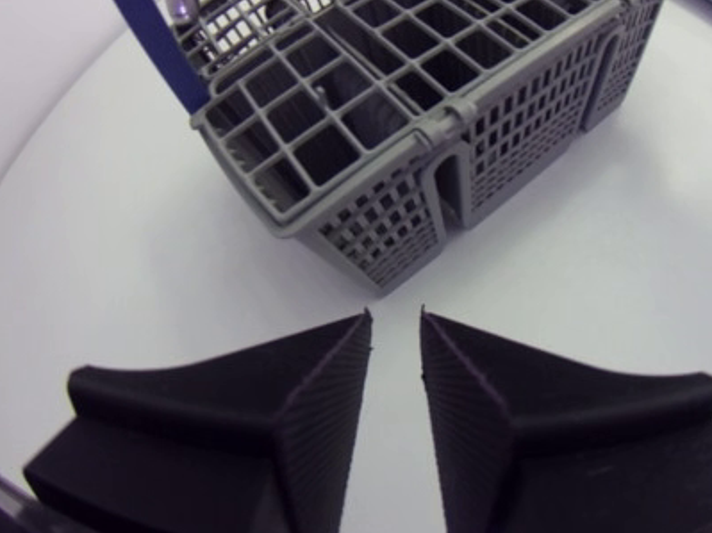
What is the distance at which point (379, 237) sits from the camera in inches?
5.98

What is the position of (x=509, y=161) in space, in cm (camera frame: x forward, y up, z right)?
(17.1, 4.8, 7.0)

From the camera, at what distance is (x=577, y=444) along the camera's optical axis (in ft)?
0.126

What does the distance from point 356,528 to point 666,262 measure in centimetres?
22.9

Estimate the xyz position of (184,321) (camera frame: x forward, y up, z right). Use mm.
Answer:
(254, -39, -115)

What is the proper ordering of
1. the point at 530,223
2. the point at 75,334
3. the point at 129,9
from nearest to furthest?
the point at 129,9 < the point at 530,223 < the point at 75,334

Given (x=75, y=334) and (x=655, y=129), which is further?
(x=75, y=334)

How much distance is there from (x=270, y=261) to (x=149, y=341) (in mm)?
112

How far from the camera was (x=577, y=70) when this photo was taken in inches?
5.28

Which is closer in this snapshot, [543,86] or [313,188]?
[313,188]

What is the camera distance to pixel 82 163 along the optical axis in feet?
1.119

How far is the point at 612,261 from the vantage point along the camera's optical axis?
0.625ft

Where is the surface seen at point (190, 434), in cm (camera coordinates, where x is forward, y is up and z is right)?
(4.3, -2.0, -2.0)

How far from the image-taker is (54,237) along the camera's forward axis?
0.325m

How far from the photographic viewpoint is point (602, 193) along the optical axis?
0.201 meters

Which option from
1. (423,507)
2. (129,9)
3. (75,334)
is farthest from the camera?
(75,334)

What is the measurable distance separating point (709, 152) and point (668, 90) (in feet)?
0.181

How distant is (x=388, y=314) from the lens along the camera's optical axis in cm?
21.9

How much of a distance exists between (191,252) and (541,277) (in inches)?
8.83

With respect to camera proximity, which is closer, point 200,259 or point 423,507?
point 423,507

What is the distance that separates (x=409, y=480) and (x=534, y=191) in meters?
0.175

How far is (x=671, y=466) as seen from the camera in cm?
3.2

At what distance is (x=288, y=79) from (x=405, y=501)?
0.207m
